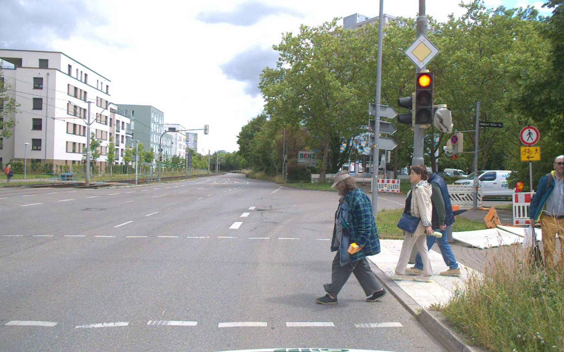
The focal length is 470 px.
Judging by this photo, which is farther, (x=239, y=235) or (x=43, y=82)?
(x=43, y=82)

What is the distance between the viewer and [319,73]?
132 feet

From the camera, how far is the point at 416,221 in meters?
6.52

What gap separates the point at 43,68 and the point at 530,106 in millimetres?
72541

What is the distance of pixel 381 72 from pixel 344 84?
3198cm

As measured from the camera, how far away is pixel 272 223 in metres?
14.1

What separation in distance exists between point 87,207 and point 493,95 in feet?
87.5

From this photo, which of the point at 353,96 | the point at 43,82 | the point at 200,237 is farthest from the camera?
the point at 43,82

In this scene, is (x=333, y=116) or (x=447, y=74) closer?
(x=447, y=74)

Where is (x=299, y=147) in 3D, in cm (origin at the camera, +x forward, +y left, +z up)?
(5921, -161, 307)

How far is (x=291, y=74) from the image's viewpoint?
151ft

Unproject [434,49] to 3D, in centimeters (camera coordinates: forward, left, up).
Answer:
(779, -243, 194)

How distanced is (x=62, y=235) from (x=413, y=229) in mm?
8411

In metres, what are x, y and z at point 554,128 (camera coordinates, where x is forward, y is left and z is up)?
(20.35, -11.49, 1.83)

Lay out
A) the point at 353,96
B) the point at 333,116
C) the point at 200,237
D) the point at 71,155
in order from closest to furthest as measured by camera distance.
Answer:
the point at 200,237 < the point at 333,116 < the point at 353,96 < the point at 71,155

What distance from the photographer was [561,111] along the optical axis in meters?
19.0

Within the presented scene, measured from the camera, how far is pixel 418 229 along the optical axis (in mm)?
6456

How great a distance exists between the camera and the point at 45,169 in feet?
214

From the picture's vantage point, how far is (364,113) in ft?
157

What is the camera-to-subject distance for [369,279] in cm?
575

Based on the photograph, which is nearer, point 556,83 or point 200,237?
point 200,237

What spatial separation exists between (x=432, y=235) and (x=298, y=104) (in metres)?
37.3

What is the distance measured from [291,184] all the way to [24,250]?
38.3m
